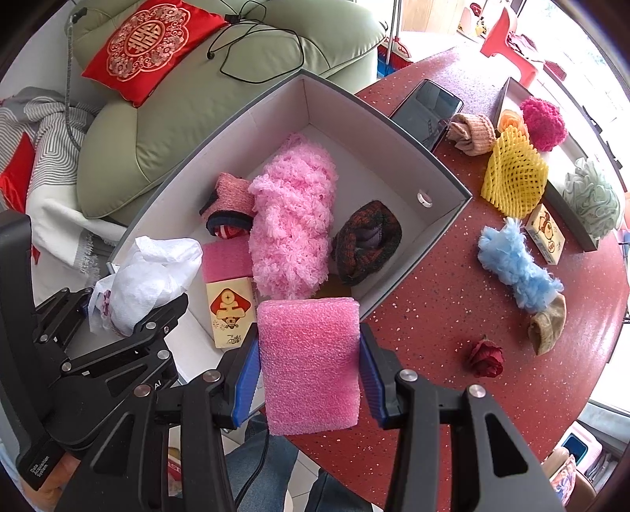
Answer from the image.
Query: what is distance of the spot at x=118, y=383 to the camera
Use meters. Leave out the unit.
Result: 0.082
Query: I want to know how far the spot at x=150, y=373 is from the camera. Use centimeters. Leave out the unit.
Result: 9.0
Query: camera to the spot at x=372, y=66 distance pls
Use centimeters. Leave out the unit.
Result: 50.3
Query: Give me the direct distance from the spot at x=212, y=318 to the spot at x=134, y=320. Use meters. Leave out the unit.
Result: 0.129
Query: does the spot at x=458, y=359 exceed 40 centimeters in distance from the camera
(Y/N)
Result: N.
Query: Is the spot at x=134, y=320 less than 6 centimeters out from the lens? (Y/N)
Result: N.
